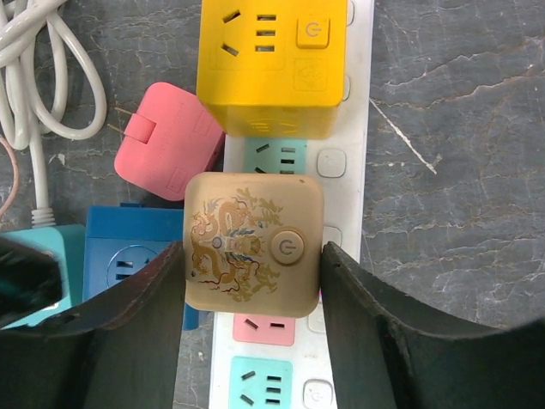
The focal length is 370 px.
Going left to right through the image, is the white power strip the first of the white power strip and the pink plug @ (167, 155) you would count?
no
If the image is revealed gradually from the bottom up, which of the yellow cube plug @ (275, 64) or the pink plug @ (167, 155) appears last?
the yellow cube plug
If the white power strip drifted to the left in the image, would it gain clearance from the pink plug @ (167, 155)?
no
